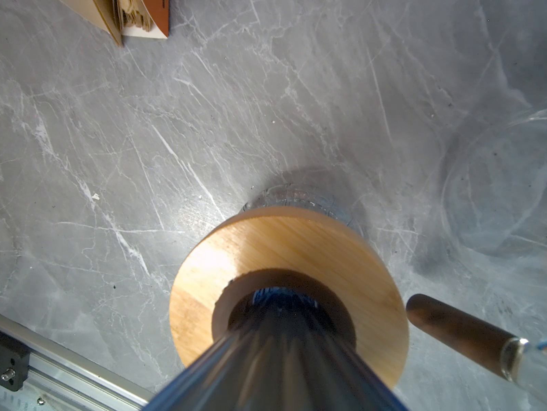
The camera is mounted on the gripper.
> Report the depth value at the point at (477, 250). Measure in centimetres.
17.5 cm from the camera.
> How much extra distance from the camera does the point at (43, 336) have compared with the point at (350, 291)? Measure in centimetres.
Something like 21.0 cm.
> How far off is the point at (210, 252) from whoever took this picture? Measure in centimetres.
Looks like 9.2 cm.
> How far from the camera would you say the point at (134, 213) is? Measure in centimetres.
22.5 cm.
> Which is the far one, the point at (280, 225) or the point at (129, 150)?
The more distant is the point at (129, 150).
